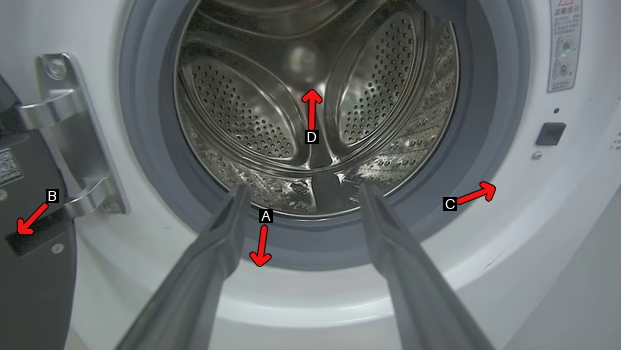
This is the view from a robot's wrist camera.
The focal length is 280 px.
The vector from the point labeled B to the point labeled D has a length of 0.513 metres.
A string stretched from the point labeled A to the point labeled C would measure 0.266 metres.
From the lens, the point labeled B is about 0.184 metres away.
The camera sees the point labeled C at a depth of 0.290 metres.
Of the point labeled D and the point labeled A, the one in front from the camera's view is the point labeled A.
